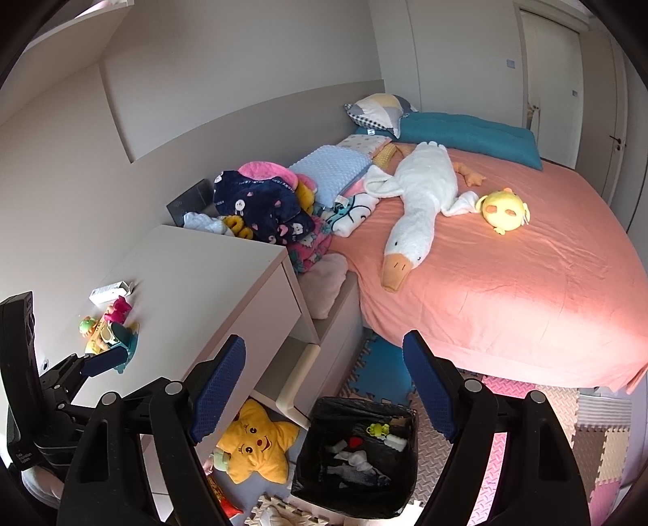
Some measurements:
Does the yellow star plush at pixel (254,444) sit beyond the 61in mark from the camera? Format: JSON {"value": false}
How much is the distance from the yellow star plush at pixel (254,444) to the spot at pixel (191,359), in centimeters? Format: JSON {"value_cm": 65.9}
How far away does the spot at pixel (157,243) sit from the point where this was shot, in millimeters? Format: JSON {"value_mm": 545}
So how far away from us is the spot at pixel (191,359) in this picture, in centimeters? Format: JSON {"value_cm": 28.6}
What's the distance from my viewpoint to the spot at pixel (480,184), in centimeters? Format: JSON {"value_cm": 97.0}
